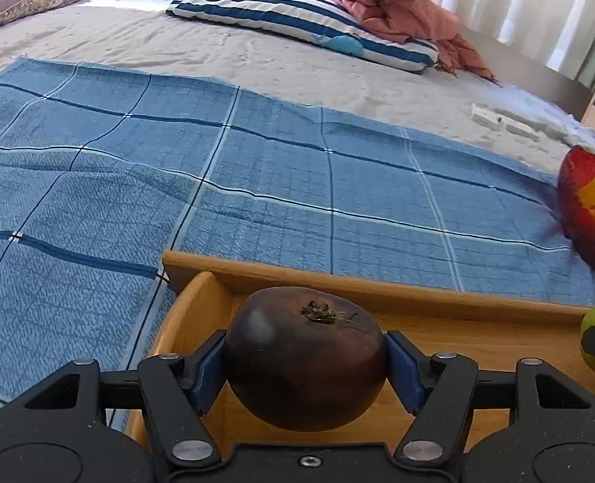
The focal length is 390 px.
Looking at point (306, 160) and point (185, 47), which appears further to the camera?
point (185, 47)

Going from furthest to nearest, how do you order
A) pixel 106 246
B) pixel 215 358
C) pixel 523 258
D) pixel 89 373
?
pixel 523 258 > pixel 106 246 > pixel 215 358 > pixel 89 373

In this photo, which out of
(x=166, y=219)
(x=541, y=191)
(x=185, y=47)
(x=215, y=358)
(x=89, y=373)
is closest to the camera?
(x=89, y=373)

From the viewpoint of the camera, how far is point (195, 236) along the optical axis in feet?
0.83

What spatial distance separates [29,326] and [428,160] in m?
0.43

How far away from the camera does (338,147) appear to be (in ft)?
1.34

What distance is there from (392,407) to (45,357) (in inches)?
7.09

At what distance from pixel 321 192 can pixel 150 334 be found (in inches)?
7.67

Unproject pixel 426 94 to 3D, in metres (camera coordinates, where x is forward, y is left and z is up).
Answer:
(0.728, -0.259, 0.298)

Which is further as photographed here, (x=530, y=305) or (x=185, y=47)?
(x=185, y=47)

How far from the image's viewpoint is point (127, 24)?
2.291 feet

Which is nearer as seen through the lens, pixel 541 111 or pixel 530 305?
pixel 530 305

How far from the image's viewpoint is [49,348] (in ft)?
0.55

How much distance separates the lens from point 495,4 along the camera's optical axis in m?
1.20

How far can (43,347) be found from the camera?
0.543 feet

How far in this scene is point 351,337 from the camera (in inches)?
5.04

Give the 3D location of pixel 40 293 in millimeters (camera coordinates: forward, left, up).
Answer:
(187, 146, -29)

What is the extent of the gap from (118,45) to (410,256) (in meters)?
0.60

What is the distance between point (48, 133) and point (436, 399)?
36.2 cm

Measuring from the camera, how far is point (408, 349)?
119mm

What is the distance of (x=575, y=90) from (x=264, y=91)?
1643 mm

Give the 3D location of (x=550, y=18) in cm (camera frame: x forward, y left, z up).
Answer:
(119.1, -104.9, 93.9)

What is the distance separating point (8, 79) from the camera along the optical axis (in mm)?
340
